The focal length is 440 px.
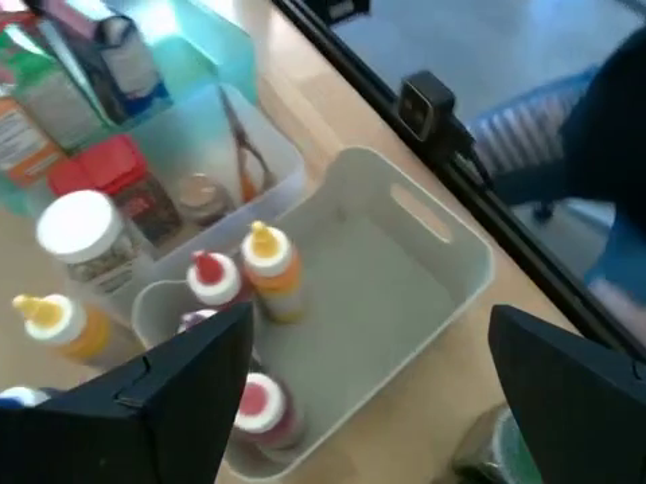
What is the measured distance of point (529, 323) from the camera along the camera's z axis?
0.296 ft

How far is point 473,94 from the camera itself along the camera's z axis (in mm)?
1562

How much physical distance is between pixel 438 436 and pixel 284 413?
12.4 cm

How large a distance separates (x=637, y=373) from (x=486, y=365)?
0.260 meters

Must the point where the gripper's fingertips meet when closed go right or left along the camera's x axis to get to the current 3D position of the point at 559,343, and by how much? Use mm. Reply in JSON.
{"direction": "right", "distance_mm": 33}

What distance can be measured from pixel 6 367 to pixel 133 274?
144 mm

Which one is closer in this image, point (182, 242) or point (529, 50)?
point (182, 242)

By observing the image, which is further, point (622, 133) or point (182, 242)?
point (622, 133)

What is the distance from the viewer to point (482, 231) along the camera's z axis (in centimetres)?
37.0

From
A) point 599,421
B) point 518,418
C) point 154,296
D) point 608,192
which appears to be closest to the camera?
point 599,421

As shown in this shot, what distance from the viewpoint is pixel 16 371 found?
1.086 ft

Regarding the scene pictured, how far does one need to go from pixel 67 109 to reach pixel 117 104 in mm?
56

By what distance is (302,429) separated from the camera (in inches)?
10.85

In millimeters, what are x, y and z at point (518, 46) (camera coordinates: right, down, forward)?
(763, -762, 1677)

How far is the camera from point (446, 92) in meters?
0.366

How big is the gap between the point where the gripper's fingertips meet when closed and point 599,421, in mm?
53

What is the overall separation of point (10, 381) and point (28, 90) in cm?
21.4

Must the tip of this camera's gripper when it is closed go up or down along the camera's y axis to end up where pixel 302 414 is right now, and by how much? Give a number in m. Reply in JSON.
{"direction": "down", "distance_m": 0.100}

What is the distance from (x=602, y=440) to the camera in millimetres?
67

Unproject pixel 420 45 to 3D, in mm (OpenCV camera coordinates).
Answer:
(387, -778, 1714)

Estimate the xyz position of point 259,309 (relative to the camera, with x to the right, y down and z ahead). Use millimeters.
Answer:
(-46, 49, 317)

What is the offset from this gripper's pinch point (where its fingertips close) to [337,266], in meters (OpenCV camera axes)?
(0.000, 0.000, 0.243)

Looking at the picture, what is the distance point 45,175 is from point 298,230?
203 mm

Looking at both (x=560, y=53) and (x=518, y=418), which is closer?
(x=518, y=418)

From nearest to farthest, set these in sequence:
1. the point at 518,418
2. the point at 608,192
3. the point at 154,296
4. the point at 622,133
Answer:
the point at 518,418 → the point at 154,296 → the point at 622,133 → the point at 608,192

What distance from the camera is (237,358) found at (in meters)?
0.094

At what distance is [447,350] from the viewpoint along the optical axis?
0.317 m
